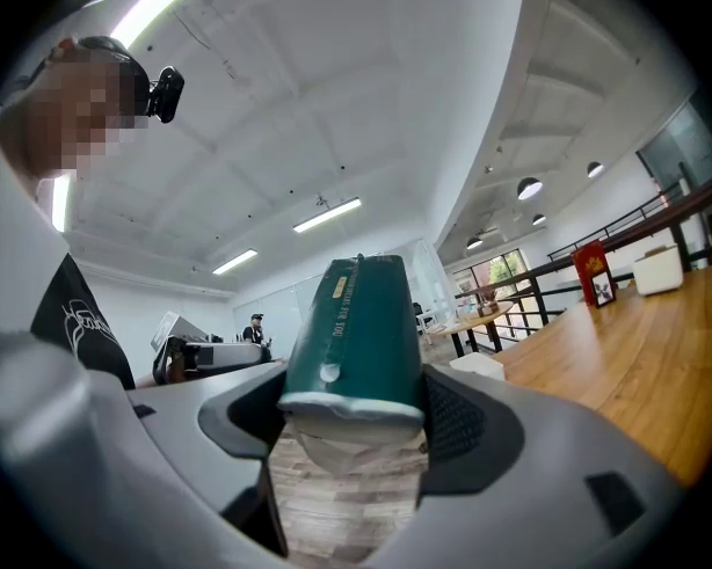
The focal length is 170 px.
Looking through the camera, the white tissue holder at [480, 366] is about 58cm away.
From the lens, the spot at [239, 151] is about 192cm away.
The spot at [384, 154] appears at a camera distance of 278cm.
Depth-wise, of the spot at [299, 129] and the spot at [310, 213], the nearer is the spot at [299, 129].
